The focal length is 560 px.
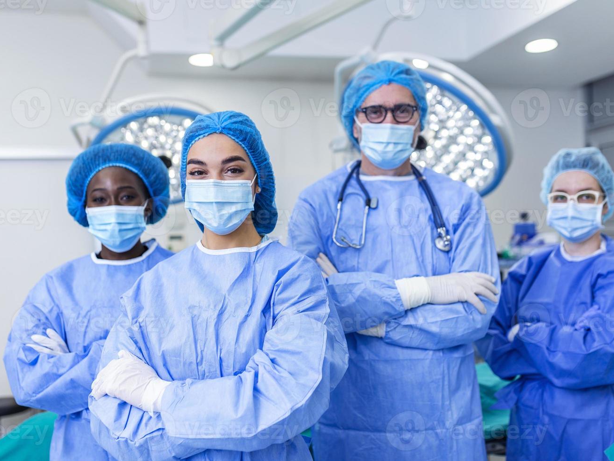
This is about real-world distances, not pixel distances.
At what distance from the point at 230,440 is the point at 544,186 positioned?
5.13ft

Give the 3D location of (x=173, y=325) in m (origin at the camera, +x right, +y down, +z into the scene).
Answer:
(-0.26, 0.19, 1.11)

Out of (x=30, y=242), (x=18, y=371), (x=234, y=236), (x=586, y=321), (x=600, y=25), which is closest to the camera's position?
(x=234, y=236)

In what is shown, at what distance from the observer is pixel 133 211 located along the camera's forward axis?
62.1 inches

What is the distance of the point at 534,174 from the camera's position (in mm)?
3990

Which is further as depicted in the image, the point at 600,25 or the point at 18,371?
the point at 600,25

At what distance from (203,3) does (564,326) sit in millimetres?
2413

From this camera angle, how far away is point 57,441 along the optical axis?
145cm

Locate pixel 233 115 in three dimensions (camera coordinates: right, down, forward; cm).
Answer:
(-15, -24, 117)

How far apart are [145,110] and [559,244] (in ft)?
5.42

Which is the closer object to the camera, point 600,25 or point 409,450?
point 409,450

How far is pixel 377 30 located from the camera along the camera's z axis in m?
3.29

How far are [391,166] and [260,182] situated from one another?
529 mm

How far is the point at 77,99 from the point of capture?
3375 mm

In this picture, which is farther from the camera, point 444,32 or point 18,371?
point 444,32

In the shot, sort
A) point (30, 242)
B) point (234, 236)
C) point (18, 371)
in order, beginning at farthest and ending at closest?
point (30, 242) → point (18, 371) → point (234, 236)

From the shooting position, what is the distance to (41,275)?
3331 millimetres

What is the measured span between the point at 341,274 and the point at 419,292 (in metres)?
0.21

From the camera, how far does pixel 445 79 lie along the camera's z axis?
1.76 metres

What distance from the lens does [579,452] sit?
1.69 metres

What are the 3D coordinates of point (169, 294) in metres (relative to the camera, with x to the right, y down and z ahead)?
(-0.28, 0.13, 1.15)

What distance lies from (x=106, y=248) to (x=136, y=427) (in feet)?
2.50

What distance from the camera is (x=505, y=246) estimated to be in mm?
3928
